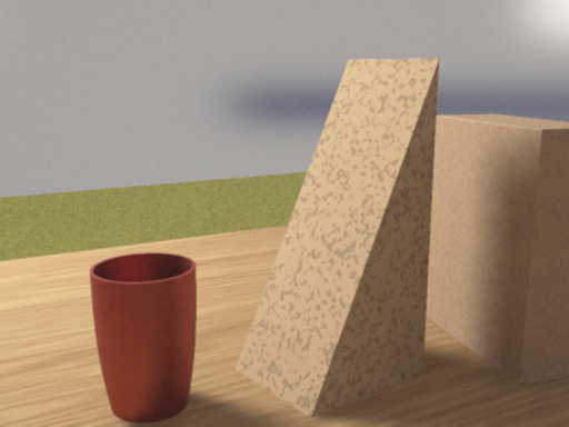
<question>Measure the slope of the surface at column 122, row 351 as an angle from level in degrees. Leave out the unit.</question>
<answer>86</answer>
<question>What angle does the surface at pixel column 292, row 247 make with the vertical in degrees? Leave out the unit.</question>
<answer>26</answer>
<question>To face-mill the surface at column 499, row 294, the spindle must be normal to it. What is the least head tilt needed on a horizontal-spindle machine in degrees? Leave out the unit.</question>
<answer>0</answer>
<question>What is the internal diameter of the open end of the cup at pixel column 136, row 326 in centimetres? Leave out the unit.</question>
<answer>4.5</answer>
